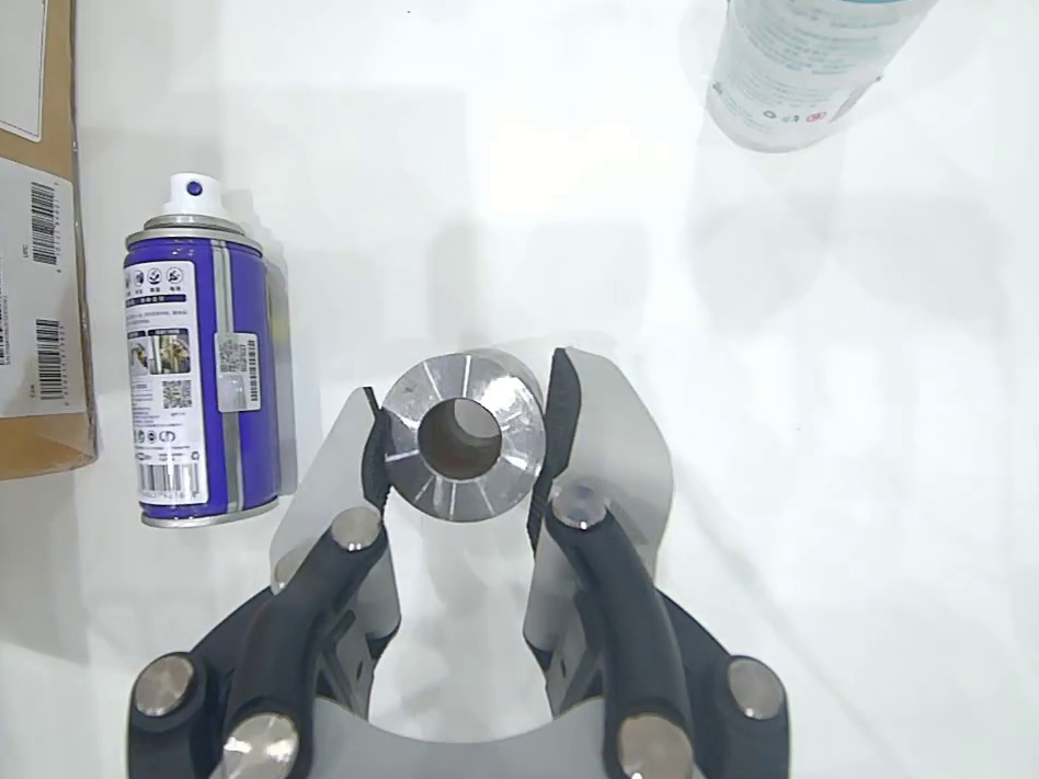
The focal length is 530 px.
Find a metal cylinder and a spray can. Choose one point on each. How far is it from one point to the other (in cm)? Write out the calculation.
Metal cylinder: pixel (510, 412), depth ≈ 11.4 cm
Spray can: pixel (207, 359), depth ≈ 16.9 cm
Offset across the image ≈ 9.5 cm
Depth offset = 16.9 - 11.4 = 5.5 cm
Distance = √(offset across the image² + depth offset²) = √(9.5² + 5.5²) = 11.0 cm
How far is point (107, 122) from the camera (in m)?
0.22
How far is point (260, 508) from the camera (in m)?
0.18
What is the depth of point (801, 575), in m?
0.16
